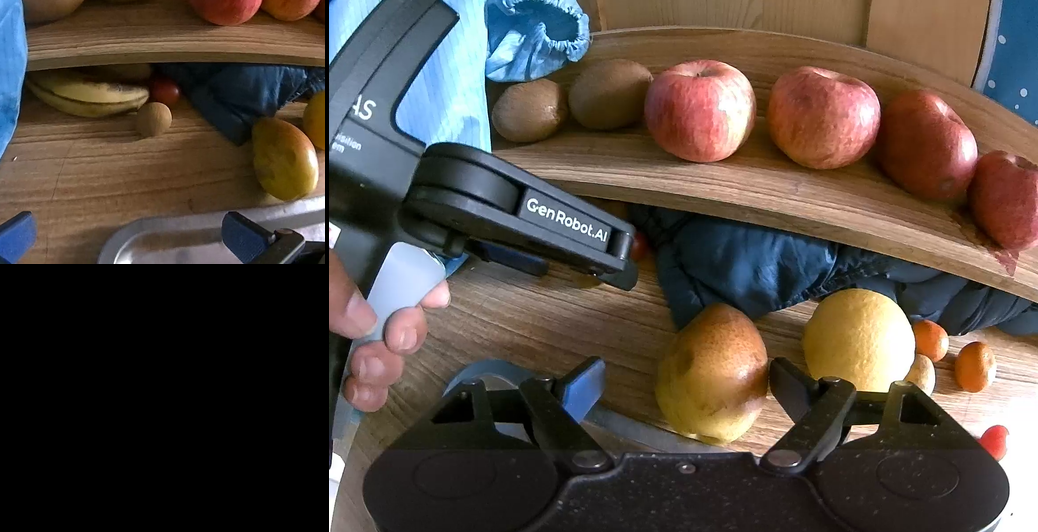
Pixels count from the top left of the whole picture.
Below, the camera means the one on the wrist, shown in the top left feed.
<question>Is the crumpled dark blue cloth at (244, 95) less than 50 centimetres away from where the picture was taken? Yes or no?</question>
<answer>yes</answer>
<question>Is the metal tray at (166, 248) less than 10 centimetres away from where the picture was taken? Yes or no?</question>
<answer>no</answer>
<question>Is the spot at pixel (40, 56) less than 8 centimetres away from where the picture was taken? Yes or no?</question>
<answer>no</answer>
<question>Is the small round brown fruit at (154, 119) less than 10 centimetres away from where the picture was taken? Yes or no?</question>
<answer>no</answer>
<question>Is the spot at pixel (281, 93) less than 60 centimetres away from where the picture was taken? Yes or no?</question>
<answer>yes</answer>
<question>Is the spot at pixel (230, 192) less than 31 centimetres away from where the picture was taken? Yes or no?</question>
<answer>yes</answer>
